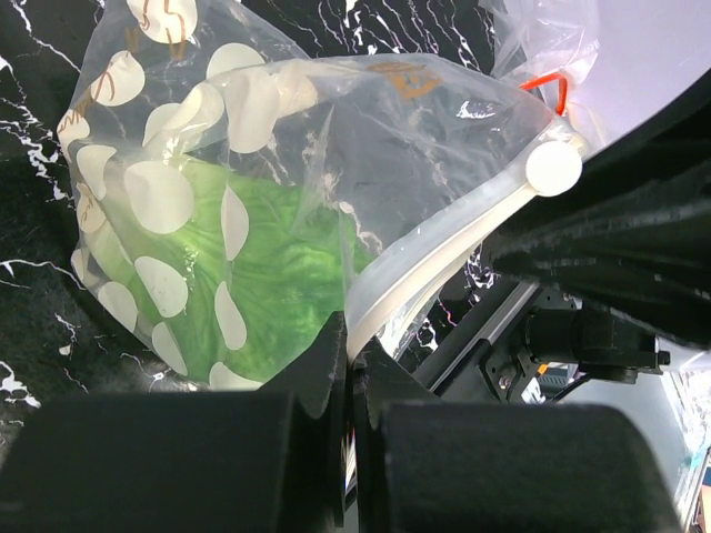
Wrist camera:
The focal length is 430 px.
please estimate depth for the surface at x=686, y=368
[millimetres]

393

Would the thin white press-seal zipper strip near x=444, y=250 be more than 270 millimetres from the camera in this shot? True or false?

False.

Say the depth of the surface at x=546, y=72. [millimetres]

493

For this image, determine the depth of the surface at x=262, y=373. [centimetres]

19.3

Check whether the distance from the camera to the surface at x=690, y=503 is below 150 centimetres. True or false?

True.

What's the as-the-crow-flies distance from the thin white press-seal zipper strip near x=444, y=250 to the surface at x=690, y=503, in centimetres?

93.8

